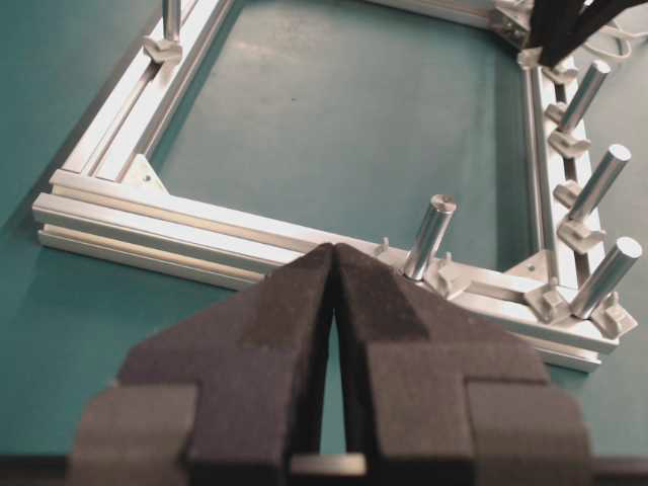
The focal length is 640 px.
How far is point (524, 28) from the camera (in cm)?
53.4
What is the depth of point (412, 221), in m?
0.40
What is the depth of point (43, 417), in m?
0.28
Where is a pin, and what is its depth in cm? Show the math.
Pixel: (430, 236)
Edges: (417, 233), (441, 243)
Size in pixels = √((441 - 417)² + (243 - 233)²) = 26 px
Physical size ≈ 1.2 cm
Depth = focal length × physical size / size in pixels = 640 × 1.2 / 26 = 29.5 cm
